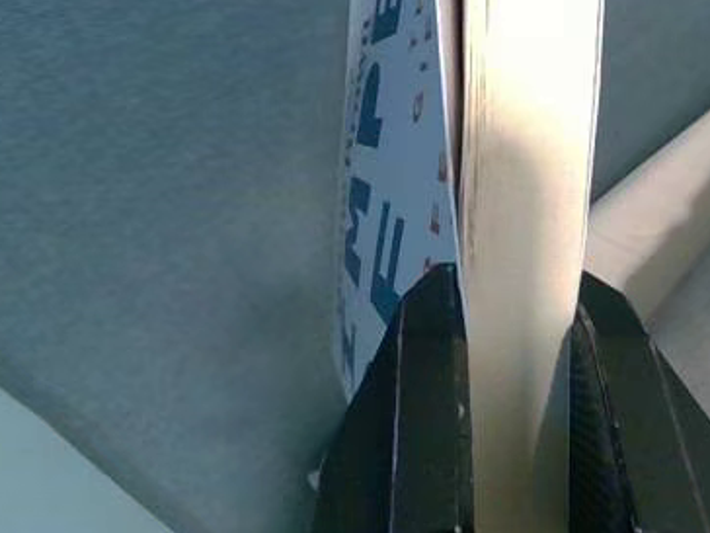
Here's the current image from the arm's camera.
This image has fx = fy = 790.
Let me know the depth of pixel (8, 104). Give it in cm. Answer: 25.1 cm
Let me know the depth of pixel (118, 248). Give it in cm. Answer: 31.2 cm
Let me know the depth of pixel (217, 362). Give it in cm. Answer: 39.1 cm
